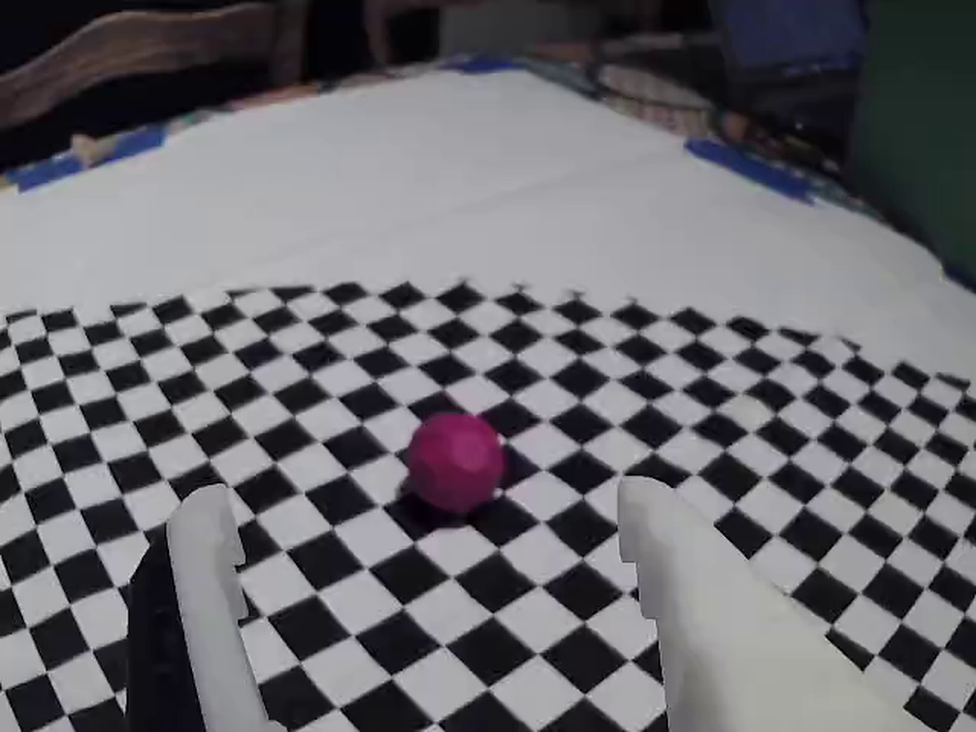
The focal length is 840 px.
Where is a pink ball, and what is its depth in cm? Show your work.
Pixel: (455, 458)
Endpoints: (434, 506), (475, 417)
Size in pixels = √((475 − 434)² + (506 − 417)²) = 98 px
Actual size ≈ 3.3 cm
Depth = focal length × actual size / size in pixels = 840 × 3.3 / 98 = 28.3 cm
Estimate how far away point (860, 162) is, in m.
0.564
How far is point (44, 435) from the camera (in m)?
0.281
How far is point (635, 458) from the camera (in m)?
0.318
